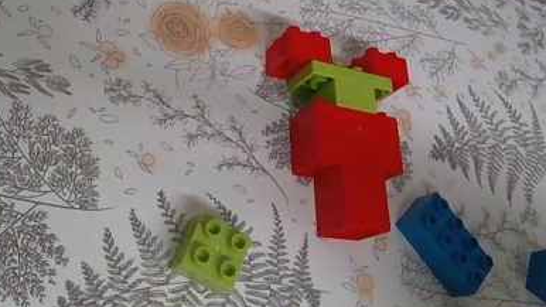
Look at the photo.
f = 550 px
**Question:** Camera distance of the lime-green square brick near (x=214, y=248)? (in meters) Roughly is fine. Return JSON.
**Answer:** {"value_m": 0.29}

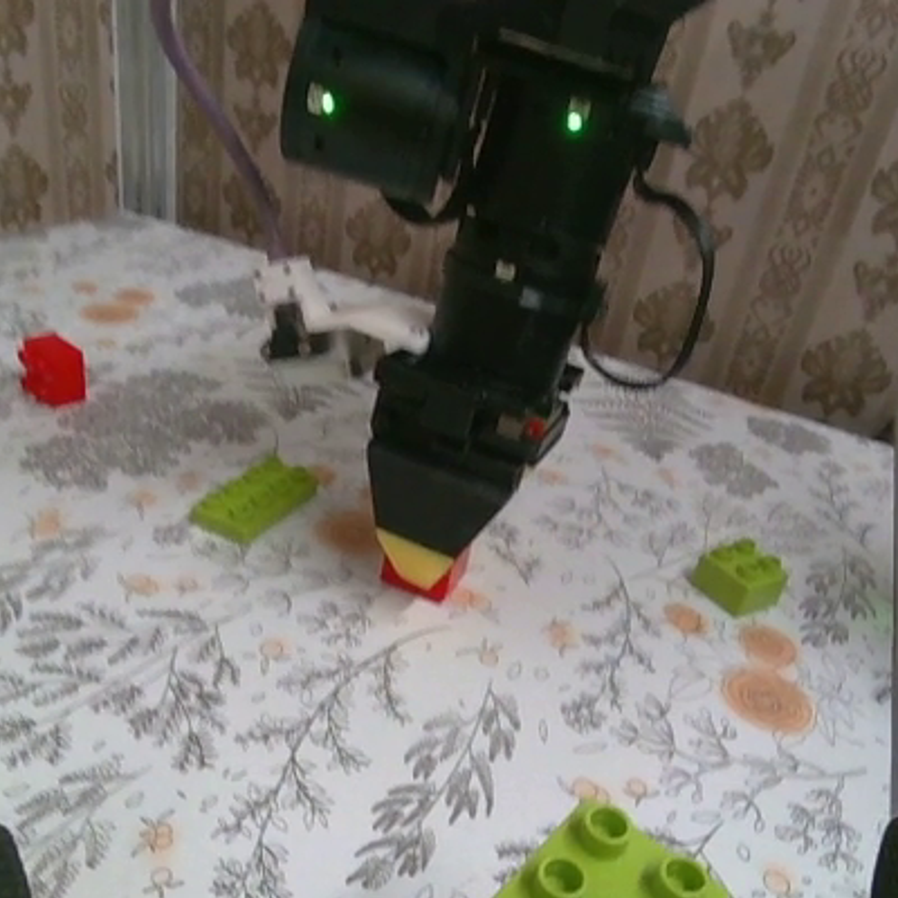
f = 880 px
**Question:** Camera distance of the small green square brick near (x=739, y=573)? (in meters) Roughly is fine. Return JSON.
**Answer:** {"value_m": 0.42}

